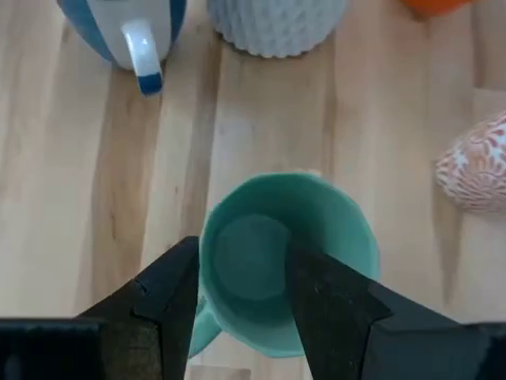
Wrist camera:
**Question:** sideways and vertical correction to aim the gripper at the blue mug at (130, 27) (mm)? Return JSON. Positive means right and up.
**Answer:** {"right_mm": -59, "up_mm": 77}

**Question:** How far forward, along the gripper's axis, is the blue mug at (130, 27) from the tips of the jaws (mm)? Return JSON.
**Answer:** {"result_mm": 115}

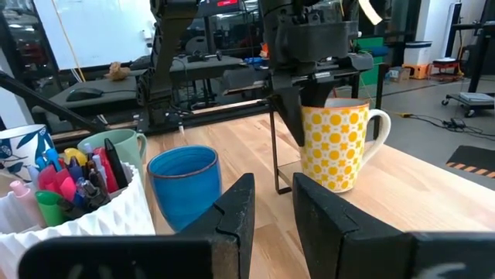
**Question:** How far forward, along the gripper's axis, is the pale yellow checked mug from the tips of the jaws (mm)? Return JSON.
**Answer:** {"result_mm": 166}

